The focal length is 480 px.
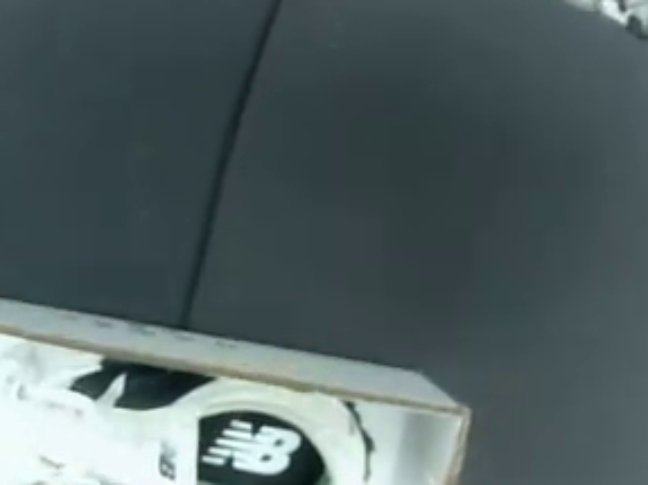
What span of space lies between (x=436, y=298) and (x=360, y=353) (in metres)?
0.069

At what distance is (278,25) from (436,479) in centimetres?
33.6

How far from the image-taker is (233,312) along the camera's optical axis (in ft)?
1.071

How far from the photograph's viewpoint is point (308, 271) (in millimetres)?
333

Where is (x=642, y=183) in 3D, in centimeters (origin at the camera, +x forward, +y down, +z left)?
(36.3, -6.9, -28.5)

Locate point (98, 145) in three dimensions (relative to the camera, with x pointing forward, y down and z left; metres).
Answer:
(0.329, -0.081, 0.167)

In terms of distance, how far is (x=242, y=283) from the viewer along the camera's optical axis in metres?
0.329

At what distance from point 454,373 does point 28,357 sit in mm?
304

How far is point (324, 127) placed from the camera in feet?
1.124

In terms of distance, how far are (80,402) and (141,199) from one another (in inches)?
5.92

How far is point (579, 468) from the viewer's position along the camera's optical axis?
337 millimetres

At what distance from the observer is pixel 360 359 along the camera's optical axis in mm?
330

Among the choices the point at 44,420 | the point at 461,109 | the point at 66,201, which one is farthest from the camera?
the point at 461,109

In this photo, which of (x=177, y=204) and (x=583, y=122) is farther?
(x=583, y=122)

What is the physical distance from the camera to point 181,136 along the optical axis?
0.334 metres

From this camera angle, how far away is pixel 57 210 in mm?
323

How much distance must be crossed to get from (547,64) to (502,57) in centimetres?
4.4

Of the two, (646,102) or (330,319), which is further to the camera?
(646,102)

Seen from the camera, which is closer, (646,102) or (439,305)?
(439,305)

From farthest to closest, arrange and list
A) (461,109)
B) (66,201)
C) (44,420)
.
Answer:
(461,109), (66,201), (44,420)

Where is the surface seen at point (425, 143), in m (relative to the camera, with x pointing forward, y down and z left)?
(0.348, -0.076, -0.075)

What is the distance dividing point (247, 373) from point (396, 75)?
9.79 inches

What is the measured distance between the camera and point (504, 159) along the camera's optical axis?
0.352 m
